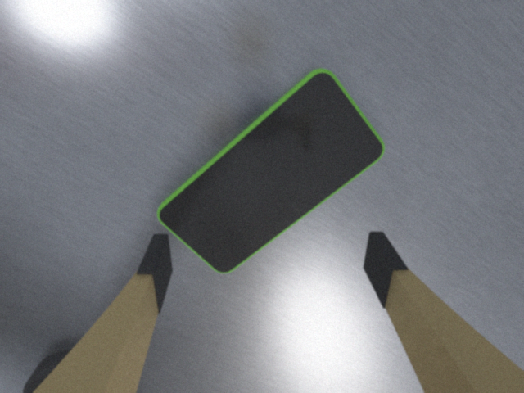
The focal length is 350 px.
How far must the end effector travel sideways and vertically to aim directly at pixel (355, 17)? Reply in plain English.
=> Needs 5.7 centimetres to the right and 9.1 centimetres up to point at pixel (355, 17).
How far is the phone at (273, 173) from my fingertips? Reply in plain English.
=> I'd put it at 9.5 centimetres.
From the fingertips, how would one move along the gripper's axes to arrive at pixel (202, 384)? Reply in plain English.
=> 5.5 centimetres to the left, 21.4 centimetres down and 9.5 centimetres forward.
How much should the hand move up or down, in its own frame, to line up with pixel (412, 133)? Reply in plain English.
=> Pixel (412, 133) is 2.1 centimetres up.
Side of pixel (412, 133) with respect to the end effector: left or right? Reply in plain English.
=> It's right for pixel (412, 133).
